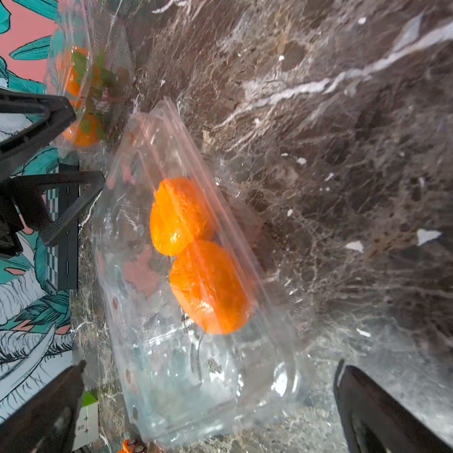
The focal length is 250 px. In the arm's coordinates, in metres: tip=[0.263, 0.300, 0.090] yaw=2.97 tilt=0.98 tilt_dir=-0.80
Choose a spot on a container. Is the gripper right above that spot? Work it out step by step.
Container: at (90, 68)
Where the gripper would land: (314, 333)
Gap right in the image ≈ -0.208 m
Gap up in the image ≈ 0.221 m
Image right, in the arm's axes = (cos(yaw), sin(yaw)) = (cos(2.97), sin(2.97)) = (-0.985, 0.171)
Image up, in the arm's axes = (-sin(yaw), cos(yaw)) = (-0.171, -0.985)
Move = gap right × image right + gap up × image up = -0.208 × (-0.985, 0.171) + 0.221 × (-0.171, -0.985) = (0.167, -0.253) m
Goal = tip + move = (0.263, 0.300) + (0.167, -0.253) = (0.430, 0.047) m
Distance to move = √(0.167² + (-0.253)²) = 0.303 m
Lined up (within 0.02 m)? 0.303 ≥ 0.02, so no
